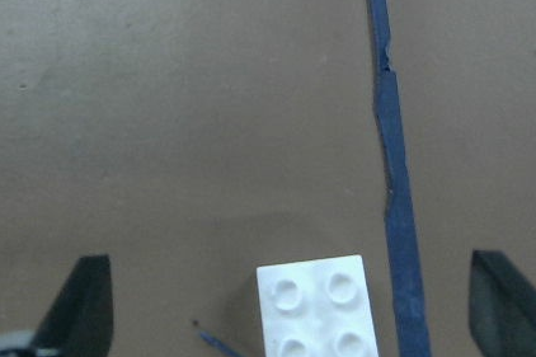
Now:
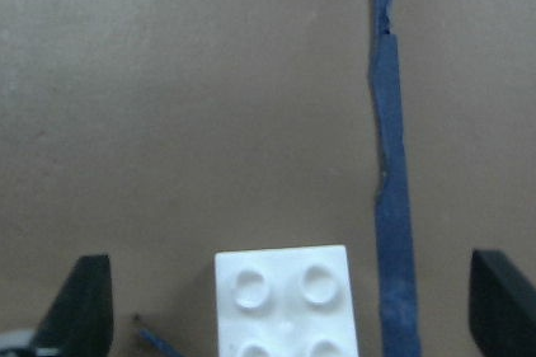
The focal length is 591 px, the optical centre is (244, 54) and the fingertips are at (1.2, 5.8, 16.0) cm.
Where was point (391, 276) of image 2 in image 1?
[402, 276]
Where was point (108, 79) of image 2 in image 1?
[156, 125]
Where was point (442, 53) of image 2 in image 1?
[435, 85]
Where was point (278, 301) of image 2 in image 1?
[310, 303]
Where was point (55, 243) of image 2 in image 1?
[123, 264]
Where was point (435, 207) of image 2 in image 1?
[436, 218]
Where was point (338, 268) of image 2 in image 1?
[356, 274]
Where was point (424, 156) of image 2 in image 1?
[425, 175]
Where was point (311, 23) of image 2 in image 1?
[322, 65]
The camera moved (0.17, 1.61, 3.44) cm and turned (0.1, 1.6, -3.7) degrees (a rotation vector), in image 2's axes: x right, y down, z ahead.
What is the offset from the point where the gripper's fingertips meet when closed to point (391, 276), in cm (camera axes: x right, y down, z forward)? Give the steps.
Same point in image 1: (402, 276)
Lens distortion: small
Corrected for the turn = (402, 276) rotated by (-0.1, -1.6, 3.7) degrees = (370, 285)
Disparity in x = 370 − 391 = -21 px
Pixels from centre = 370 − 244 = 126 px
Depth = (focal length × move right − pixels from centre × move ahead) ÷ disparity = (591 × 0.17 − 126 × 3.44) ÷ (-21) = (100.47 − 433.44) ÷ (-21) = -332.97 ÷ (-21) = 15.9 cm
Right of the camera = (x − centre x) × depth ÷ focal length = (391 − 244) × 15.9 ÷ 591 = 4.0 cm
Down from the camera = (y − centre y) × depth ÷ focal length = (276 − 54) × 15.9 ÷ 591 = 6.0 cm
Offset = (right, down, depth) − fingertips = (4.0, 6.0, 15.9) − (1.2, 5.8, 16.0) = (2.8, 0.2, -0.1) cm
Would the fingertips close on that exact spot? maybe
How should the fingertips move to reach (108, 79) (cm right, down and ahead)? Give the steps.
Same point in image 1: (156, 125)
Lens distortion: small
Corrected for the turn = (156, 125) rotated by (-0.1, -1.6, 3.7) degrees = (135, 120)
Disparity in y = 120 − 79 = 41 px
Pixels from centre = 120 − 54 = 66 px
Depth = (focal length × move down − pixels from centre × move ahead) ÷ disparity = (591 × 1.61 − 66 × 3.44) ÷ 41 = (951.51 − 227.04) ÷ 41 = 724.47 ÷ 41 = 17.7 cm
Right of the camera = (x − centre x) × depth ÷ focal length = (108 − 244) × 17.7 ÷ 591 = -4.1 cm
Down from the camera = (y − centre y) × depth ÷ focal length = (79 − 54) × 17.7 ÷ 591 = 0.7 cm
Offset = (right, down, depth) − fingertips = (-4.1, 0.7, 17.7) − (1.2, 5.8, 16.0) = (-5.3, -5.1, 1.7) cm
Would the fingertips close on that exact spot? no
